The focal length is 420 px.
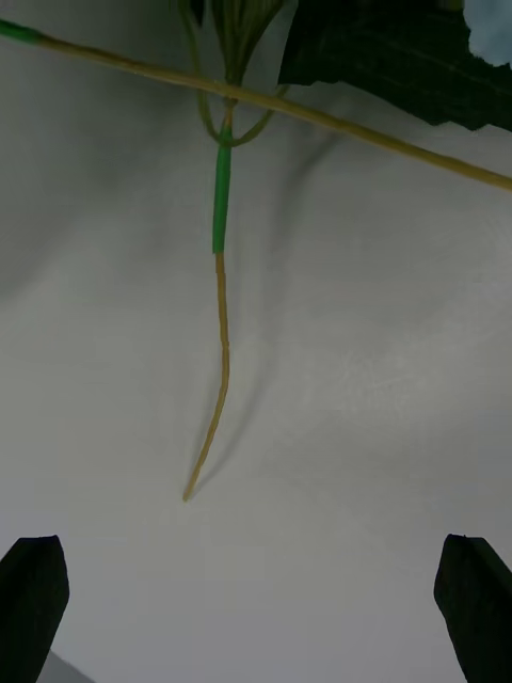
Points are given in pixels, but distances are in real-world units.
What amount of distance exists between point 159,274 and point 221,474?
102mm

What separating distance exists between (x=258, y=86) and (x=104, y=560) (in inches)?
10.51

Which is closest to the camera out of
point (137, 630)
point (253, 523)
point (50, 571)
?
point (50, 571)

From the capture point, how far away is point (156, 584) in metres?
0.26

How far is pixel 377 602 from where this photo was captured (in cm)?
22.6

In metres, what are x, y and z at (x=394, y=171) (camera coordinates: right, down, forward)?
(0.044, -0.054, 0.131)

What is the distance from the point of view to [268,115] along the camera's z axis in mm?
128

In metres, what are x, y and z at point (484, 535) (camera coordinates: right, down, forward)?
(0.106, 0.089, 0.191)

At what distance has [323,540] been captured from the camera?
0.694ft

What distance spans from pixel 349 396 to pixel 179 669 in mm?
270

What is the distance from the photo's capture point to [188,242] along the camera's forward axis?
0.15 metres

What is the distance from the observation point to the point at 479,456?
17.2 cm

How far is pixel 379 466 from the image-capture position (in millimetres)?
184

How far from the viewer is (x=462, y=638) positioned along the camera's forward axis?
0.300ft

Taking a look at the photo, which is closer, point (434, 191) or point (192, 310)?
point (434, 191)

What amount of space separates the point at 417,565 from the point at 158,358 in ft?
0.54

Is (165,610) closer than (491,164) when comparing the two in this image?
No

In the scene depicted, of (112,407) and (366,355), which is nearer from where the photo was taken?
(366,355)

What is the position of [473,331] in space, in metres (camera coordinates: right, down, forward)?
(0.078, -0.004, 0.149)

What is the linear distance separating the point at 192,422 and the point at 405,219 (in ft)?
0.40

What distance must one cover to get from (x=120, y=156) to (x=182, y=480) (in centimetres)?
15.1

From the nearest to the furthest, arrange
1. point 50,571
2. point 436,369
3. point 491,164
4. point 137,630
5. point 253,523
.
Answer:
point 50,571 → point 491,164 → point 436,369 → point 253,523 → point 137,630

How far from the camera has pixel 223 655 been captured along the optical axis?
28.1cm
